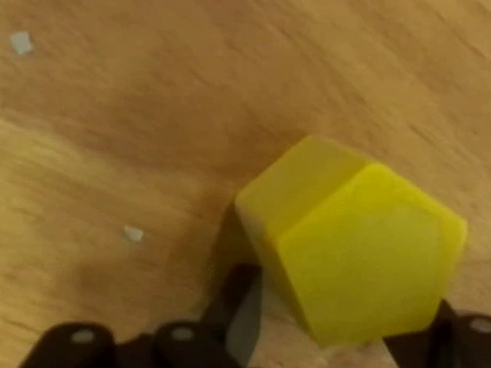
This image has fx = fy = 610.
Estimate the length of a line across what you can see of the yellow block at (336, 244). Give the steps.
True size: about 5.4 cm
Edges: (247, 185), (436, 310)
Size in pixels = sqrt((436 - 247)^2 + (310 - 185)^2) = 227 px
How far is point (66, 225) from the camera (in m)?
0.16
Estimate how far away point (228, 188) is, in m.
0.16
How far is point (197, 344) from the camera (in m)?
0.12
